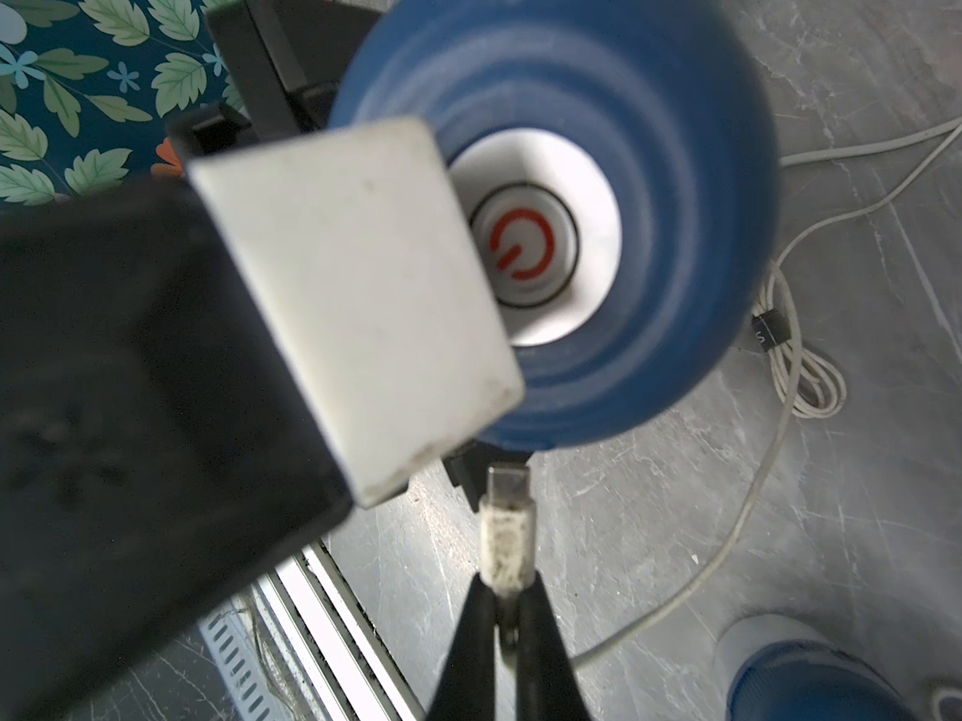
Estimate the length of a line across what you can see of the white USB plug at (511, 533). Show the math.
Real span: about 1.1 cm
Edges: (480, 533), (535, 533)
Span in the image = 535 - 480 = 55 px
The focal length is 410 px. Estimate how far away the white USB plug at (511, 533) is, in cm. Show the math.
Distance from the camera = focal length * real span / span in the image = 410 * 1.1 / 55 = 8.2 cm
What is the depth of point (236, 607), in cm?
37.8
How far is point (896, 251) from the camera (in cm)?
30.7
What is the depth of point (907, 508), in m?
0.277
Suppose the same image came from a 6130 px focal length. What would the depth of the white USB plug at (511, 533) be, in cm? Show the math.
Distance from the camera = focal length * real span / span in the image = 6130 * 1.1 / 55 = 122.6 cm
